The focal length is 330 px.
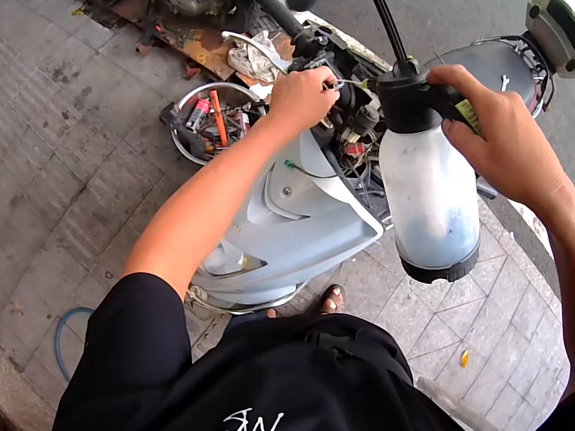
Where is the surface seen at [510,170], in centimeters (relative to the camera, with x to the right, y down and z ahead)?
(17.2, -3.4, 20.7)

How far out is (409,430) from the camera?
8.64 inches

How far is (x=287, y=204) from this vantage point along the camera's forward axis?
64.7cm

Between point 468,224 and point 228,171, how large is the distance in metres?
0.310

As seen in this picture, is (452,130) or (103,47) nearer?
(452,130)

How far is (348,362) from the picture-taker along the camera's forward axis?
336 mm

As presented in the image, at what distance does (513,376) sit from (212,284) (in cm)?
203.2

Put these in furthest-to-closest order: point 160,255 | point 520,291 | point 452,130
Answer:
point 520,291, point 160,255, point 452,130

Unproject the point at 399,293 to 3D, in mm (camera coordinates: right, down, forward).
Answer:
(550, 374, 1497)

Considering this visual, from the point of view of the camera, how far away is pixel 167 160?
1.480 metres

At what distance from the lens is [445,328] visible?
1.520 metres

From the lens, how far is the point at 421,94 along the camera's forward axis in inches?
11.70

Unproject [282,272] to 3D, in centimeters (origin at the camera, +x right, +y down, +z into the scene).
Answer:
(-1.0, 13.4, 76.4)

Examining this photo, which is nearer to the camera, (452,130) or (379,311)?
(452,130)

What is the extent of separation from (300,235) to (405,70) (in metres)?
0.430

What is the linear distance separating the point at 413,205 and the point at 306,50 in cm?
31.4

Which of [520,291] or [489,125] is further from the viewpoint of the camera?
[520,291]

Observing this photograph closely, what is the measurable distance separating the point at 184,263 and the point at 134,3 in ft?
5.353

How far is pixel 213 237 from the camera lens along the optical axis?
14.60 inches

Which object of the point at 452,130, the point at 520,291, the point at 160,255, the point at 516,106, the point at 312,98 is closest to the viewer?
the point at 516,106

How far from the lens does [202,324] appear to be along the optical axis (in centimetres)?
130.7

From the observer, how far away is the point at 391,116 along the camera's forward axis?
341 millimetres

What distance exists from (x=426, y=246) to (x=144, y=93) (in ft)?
4.883
